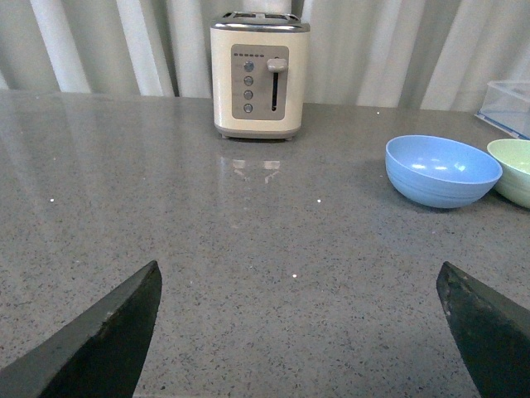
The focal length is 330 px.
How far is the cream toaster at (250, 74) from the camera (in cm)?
50.7
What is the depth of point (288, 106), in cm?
52.3
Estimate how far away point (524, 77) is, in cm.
73.2
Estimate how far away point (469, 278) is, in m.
0.09
